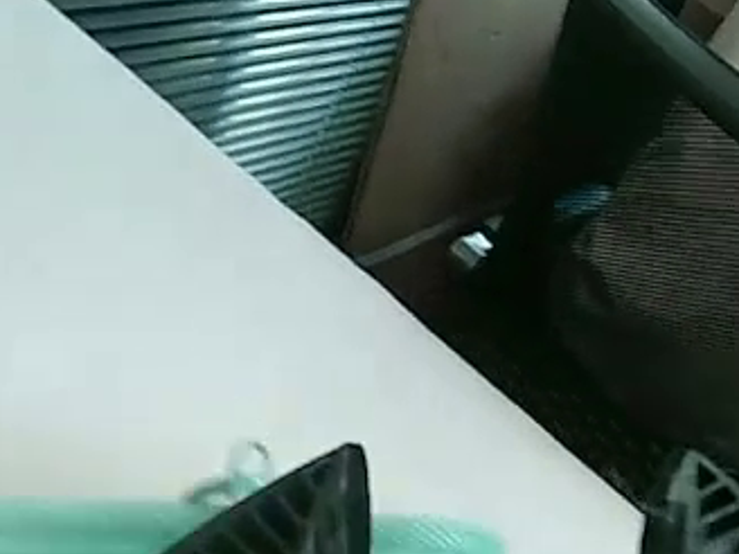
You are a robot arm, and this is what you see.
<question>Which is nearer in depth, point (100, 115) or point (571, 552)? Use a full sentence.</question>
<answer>Depth-wise, of point (100, 115) and point (571, 552), the nearer is point (571, 552).</answer>
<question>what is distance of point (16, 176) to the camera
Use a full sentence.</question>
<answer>Measured from the camera, point (16, 176) is 516mm away.</answer>
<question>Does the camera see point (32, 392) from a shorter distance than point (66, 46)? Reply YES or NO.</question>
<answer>YES</answer>
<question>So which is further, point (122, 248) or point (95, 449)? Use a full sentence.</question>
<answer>Of point (122, 248) and point (95, 449), the more distant from the viewpoint is point (122, 248).</answer>
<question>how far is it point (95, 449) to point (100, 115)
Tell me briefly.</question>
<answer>Straight-line distance, point (95, 449) to point (100, 115): 231mm.</answer>
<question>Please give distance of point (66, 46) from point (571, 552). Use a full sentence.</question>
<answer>The 3D distance between point (66, 46) and point (571, 552) comes to 408mm.</answer>
